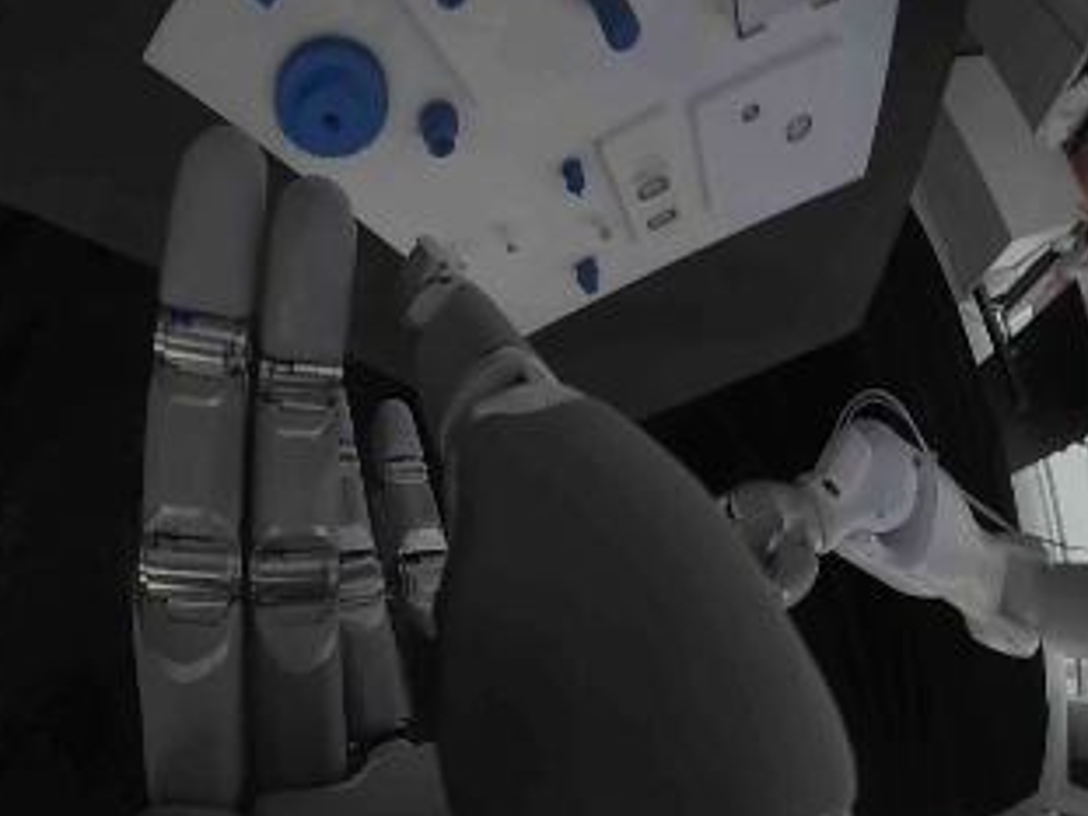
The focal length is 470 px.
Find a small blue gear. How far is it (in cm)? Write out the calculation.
Position in the image: (330, 92)
Edge pixels: (330, 36), (330, 155)
Apparent span = 155 − 36 = 119 px
True span ≈ 5.3 cm
Depth = focal length × true span / apparent span = 470 × 5.3 / 119 = 20.9 cm
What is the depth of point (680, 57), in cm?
23.1
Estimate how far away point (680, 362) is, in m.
0.626
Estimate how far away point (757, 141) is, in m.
0.283
